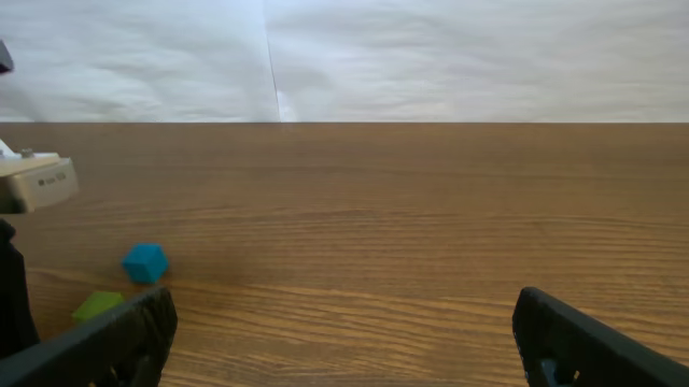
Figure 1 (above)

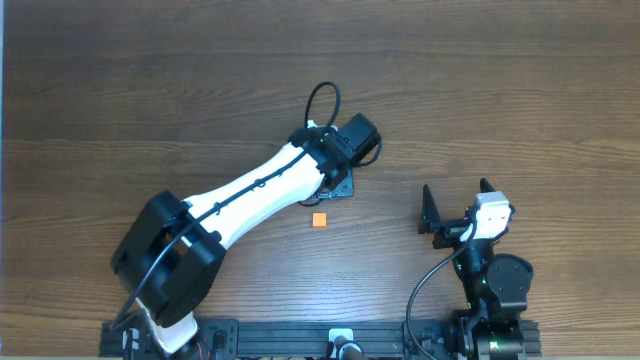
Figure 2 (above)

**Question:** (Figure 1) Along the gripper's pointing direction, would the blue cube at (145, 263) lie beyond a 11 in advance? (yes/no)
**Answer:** No

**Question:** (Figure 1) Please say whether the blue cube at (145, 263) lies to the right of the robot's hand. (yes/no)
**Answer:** No

